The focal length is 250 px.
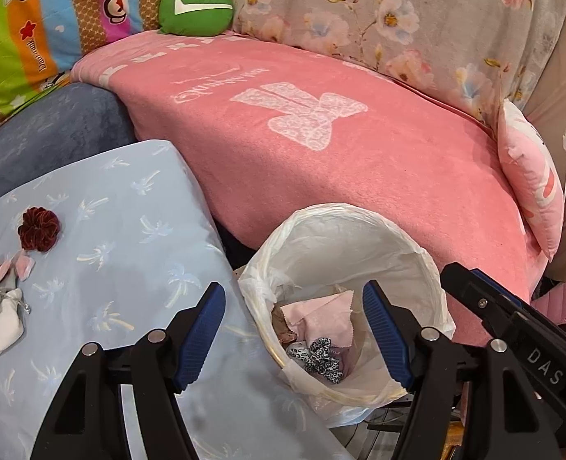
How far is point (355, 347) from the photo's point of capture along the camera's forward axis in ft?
1.292

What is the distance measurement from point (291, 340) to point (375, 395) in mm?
222

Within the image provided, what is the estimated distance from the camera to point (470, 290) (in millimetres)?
112

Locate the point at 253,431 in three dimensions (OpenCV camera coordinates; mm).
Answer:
(-29, 178, 170)

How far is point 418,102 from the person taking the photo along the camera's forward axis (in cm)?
62.3

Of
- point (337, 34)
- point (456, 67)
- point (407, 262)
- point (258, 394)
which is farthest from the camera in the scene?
point (337, 34)

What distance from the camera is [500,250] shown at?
31.0 centimetres

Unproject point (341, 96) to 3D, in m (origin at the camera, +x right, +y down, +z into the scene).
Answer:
(0.135, -0.311, 0.522)

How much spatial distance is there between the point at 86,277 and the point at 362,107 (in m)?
0.598

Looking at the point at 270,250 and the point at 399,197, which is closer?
the point at 270,250

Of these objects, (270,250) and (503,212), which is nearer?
(270,250)

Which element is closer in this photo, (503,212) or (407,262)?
(407,262)

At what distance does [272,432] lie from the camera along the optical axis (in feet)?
0.565

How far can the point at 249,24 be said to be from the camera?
821 mm

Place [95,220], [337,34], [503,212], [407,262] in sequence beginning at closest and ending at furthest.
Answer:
[95,220] < [407,262] < [503,212] < [337,34]

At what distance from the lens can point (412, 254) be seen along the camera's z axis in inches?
12.48

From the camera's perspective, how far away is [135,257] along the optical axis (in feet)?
0.838

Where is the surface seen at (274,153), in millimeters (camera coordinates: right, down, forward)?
(-13, -112, 362)

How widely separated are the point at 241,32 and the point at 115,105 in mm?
705

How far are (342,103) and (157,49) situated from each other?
672 mm

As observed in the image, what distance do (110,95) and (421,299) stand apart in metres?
0.856

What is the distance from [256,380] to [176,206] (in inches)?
9.05

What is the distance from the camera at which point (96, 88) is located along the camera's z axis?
52.6 centimetres
